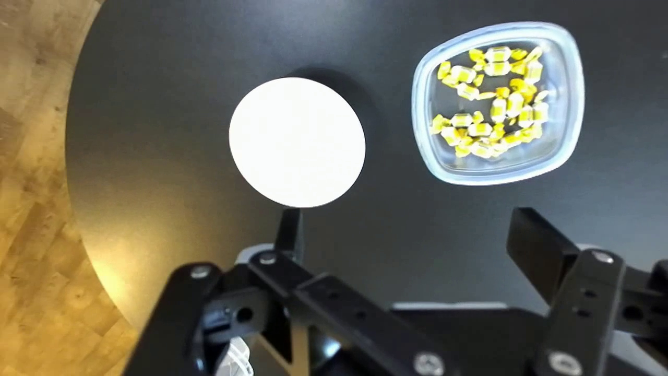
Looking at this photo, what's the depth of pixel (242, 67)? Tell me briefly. 49.3 cm, roughly.
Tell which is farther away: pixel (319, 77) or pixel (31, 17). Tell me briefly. That would be pixel (31, 17).
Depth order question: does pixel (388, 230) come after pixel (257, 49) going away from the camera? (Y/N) Y.
